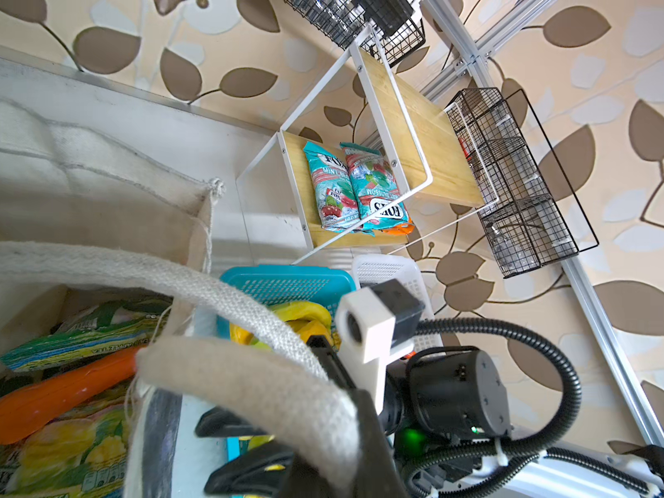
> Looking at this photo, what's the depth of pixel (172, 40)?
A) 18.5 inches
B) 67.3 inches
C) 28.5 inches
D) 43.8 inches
A) 18.5 inches
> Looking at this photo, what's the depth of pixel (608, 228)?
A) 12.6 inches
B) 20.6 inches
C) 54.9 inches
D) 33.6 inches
B) 20.6 inches
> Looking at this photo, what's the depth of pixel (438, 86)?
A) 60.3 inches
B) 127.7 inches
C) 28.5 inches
C) 28.5 inches
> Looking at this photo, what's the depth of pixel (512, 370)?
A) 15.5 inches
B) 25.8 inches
B) 25.8 inches
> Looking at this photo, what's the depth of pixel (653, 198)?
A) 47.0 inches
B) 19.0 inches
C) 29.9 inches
B) 19.0 inches
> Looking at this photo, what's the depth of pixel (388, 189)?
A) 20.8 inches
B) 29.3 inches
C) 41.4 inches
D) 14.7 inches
A) 20.8 inches
